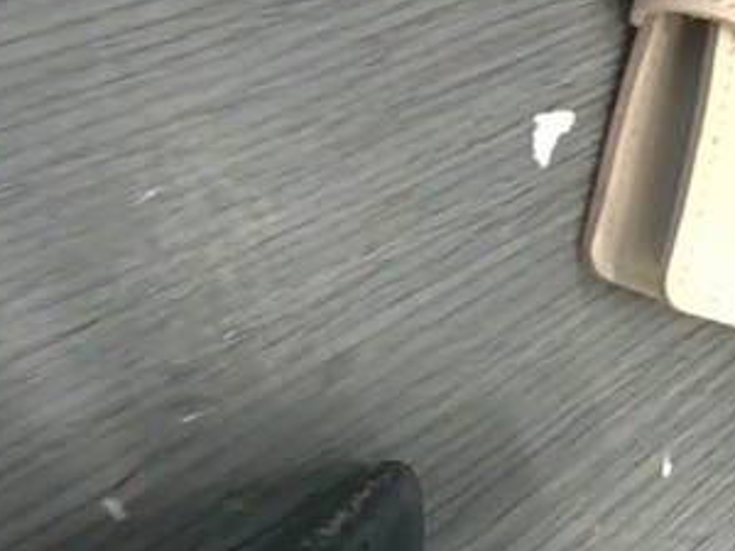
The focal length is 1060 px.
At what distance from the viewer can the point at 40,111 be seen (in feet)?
0.421

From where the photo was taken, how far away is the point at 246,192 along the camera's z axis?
0.461 feet

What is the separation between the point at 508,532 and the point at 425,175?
0.185ft

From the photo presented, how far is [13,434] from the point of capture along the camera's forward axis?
127 millimetres

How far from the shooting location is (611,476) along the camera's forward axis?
0.174 meters

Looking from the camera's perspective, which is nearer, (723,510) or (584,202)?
(584,202)

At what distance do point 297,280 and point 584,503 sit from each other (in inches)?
2.50

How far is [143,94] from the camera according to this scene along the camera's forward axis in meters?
0.134

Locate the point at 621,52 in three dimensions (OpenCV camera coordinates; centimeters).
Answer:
(4.1, -3.7, 17.2)

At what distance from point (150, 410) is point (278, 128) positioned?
3.9 centimetres

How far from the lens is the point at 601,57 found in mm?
170

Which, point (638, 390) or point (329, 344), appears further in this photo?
point (638, 390)

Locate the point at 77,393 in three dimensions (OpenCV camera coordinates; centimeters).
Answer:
(-3.2, 1.4, 13.1)

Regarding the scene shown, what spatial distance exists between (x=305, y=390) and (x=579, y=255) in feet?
0.169

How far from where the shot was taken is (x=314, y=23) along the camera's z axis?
14.5cm

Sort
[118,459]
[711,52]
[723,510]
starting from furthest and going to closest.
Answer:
[723,510] > [711,52] > [118,459]

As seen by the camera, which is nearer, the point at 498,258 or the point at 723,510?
the point at 498,258

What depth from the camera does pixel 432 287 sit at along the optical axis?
0.155 m

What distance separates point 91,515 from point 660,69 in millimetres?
104

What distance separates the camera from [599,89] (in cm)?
17.0

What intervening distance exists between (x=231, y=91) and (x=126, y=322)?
31mm

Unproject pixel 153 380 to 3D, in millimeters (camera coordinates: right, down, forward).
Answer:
(-25, 13, 135)

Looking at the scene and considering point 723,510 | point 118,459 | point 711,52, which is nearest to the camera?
point 118,459
